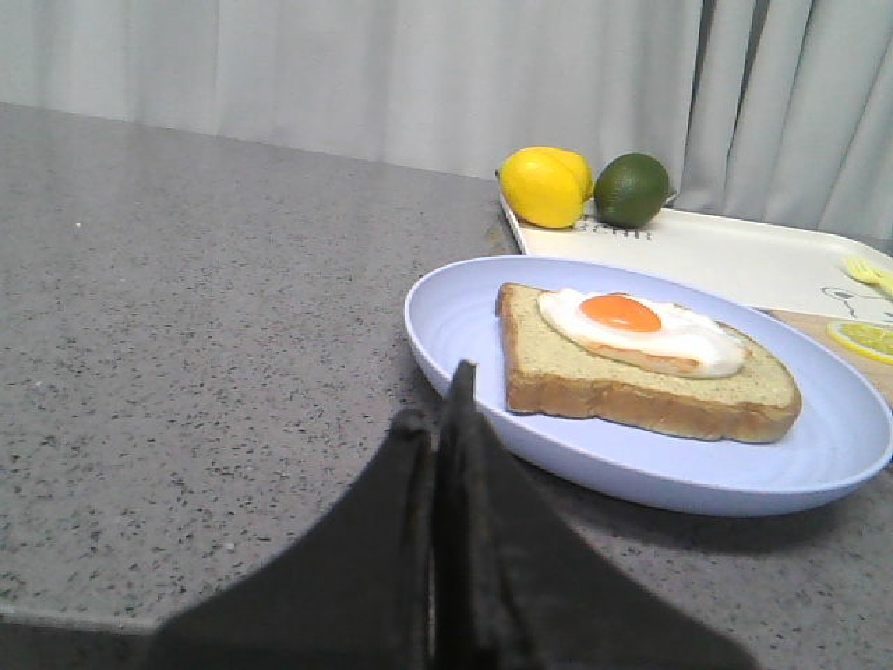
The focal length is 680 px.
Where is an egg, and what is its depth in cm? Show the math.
Position in the image: (667, 338)
Edge pixels: (540, 312), (745, 353)
Size in the image = sqrt((745 - 540)**2 + (353 - 312)**2) = 209 px
Real size ~ 10.0 cm
Depth = focal length * real size / size in the image = 680 * 10.0 / 209 = 32.5 cm
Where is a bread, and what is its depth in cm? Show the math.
Position in the image: (553, 377)
Edge pixels: (502, 344), (800, 404)
Size in the image = sqrt((800 - 502)**2 + (404 - 344)**2) = 304 px
Real size ~ 13.8 cm
Depth = focal length * real size / size in the image = 680 * 13.8 / 304 = 30.9 cm
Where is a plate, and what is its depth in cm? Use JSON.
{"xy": [839, 445], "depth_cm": 30.5}
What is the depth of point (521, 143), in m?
0.77
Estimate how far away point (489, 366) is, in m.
0.34
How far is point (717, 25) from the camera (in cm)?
71.7
